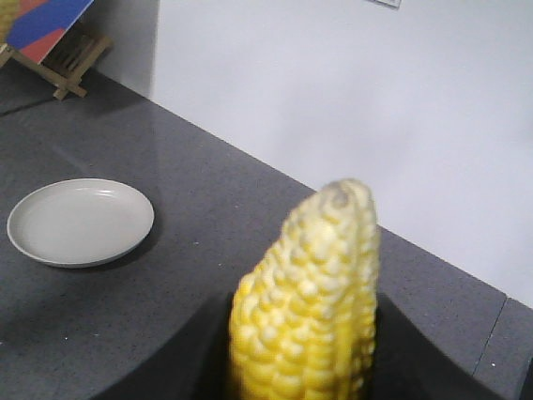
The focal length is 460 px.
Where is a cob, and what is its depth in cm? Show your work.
Location: (303, 316)
Edge pixels: (233, 309), (374, 324)
Size in pixels = √((374 − 233)² + (324 − 309)²) = 142 px
Actual size ≈ 3.1 cm
Depth = focal length × actual size / size in pixels = 460 × 3.1 / 142 = 10.0 cm
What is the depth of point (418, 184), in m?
0.80
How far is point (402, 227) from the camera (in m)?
0.85
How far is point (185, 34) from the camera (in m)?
0.96
